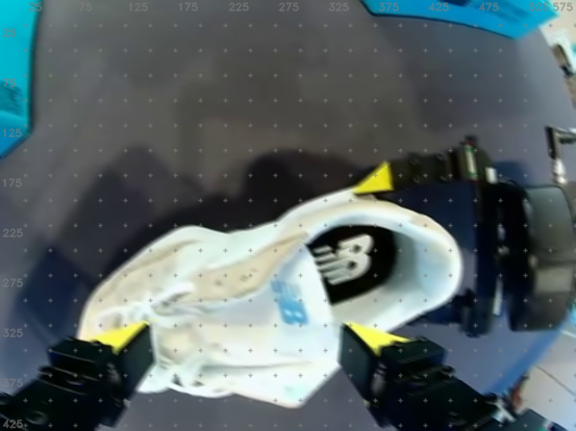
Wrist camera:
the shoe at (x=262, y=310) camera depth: 13 cm.
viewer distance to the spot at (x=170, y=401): 22 cm.
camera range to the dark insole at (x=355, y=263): 19 cm.
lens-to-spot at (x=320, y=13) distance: 21 cm.
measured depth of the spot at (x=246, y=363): 13 cm.
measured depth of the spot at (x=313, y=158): 22 cm.
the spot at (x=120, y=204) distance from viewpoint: 20 cm.
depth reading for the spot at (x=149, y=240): 21 cm.
